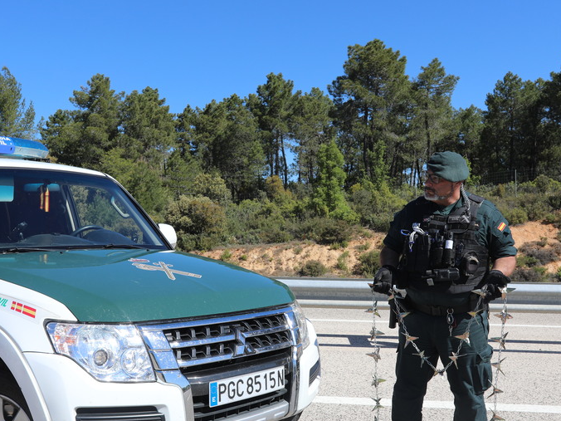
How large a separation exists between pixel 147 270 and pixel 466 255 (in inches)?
67.8

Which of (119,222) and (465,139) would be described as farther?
(465,139)

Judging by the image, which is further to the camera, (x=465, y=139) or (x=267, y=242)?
(x=465, y=139)

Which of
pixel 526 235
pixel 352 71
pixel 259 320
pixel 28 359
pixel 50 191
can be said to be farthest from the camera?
pixel 352 71

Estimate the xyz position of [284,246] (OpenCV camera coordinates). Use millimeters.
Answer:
(157, 1766, 32440)

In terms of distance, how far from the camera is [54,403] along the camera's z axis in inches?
105

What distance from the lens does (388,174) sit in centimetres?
5455

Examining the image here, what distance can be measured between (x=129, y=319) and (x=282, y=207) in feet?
129

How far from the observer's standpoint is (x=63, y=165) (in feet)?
15.7

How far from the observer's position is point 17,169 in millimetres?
4179

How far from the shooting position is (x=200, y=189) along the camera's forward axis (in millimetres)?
47396

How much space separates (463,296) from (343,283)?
17.4ft

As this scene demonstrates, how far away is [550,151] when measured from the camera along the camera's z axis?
59.4m

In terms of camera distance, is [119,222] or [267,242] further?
[267,242]

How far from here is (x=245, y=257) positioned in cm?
3150

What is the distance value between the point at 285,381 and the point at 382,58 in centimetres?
5726

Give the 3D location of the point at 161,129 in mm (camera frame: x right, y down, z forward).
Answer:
(-10535, -7082, 57928)

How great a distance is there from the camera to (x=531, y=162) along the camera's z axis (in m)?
61.5

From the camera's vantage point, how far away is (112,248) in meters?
4.06

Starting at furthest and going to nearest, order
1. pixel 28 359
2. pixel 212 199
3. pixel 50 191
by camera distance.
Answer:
pixel 212 199, pixel 50 191, pixel 28 359

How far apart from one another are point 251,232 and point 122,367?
33.4m

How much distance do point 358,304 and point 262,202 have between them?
4028cm

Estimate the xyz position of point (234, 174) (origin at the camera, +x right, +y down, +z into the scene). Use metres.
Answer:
(-4.58, -3.48, 64.93)
